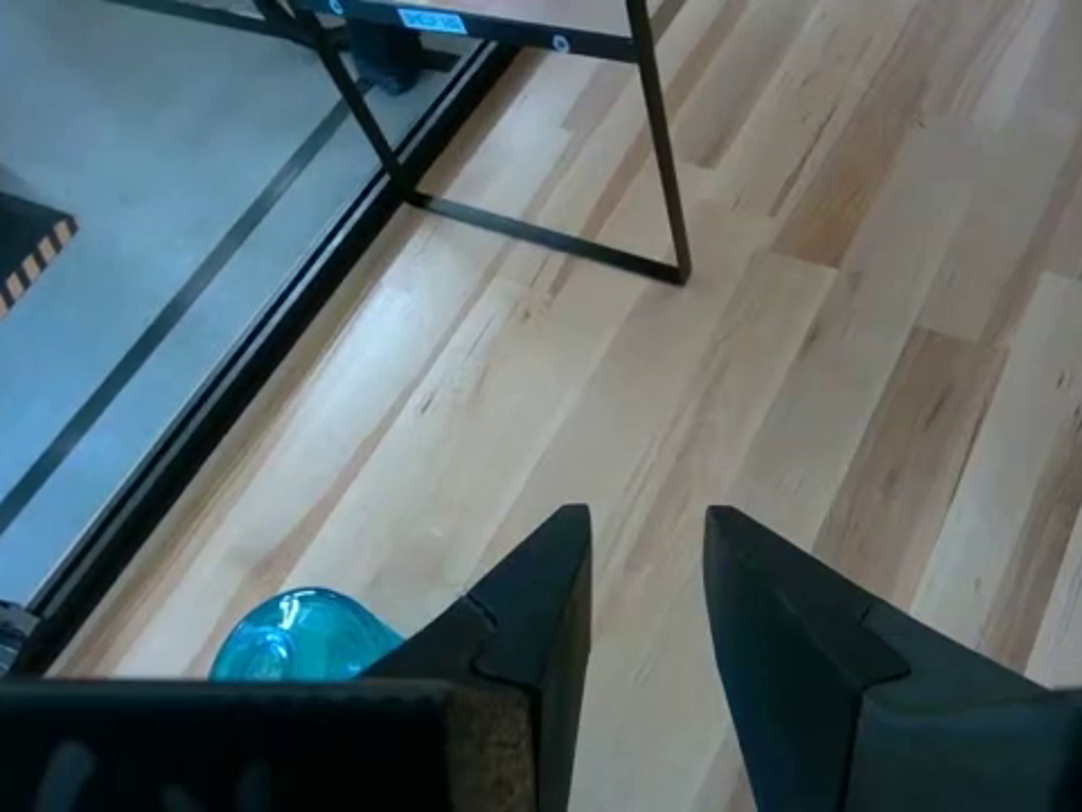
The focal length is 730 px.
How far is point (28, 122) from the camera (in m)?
2.409
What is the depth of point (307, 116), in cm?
204.2
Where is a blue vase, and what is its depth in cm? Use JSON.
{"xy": [307, 639], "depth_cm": 25.5}
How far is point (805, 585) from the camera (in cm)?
7.7
